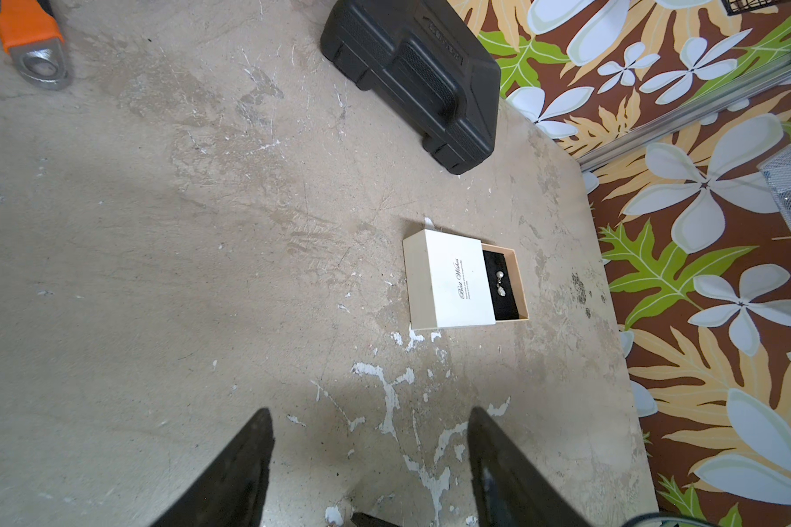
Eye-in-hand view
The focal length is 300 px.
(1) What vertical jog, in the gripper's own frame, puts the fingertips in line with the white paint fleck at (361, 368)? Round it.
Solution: Down: 11 centimeters
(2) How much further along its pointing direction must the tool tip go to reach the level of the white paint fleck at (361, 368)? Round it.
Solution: 13 centimeters
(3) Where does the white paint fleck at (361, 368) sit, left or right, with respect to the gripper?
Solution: Left
